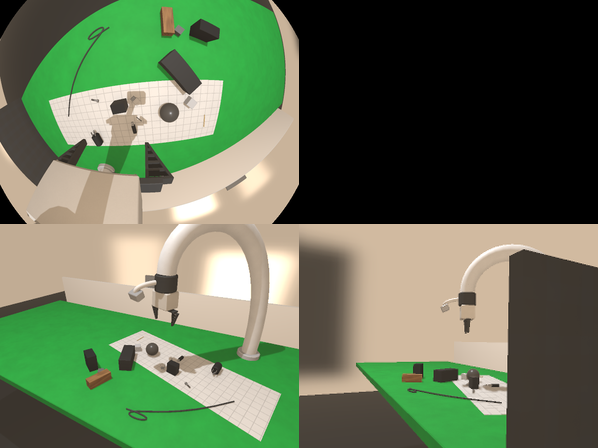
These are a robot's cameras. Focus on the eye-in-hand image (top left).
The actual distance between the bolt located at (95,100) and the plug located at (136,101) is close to 12.8 centimeters.
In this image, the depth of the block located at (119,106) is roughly 26.4 centimeters.
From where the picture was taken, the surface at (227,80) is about 28.2 centimeters away.
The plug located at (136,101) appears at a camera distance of 29.3 centimeters.
